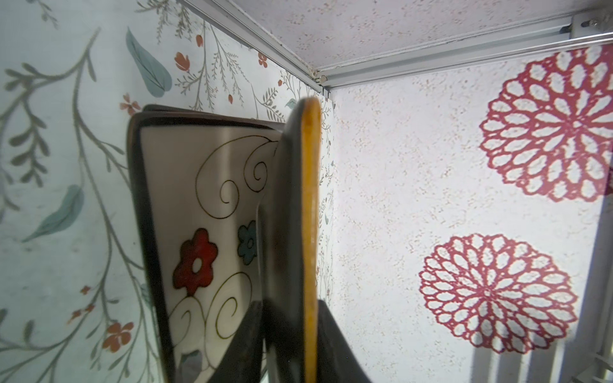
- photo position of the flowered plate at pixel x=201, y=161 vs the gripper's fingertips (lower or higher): higher
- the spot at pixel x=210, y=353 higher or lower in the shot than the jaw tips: lower
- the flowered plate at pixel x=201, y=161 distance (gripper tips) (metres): 0.094
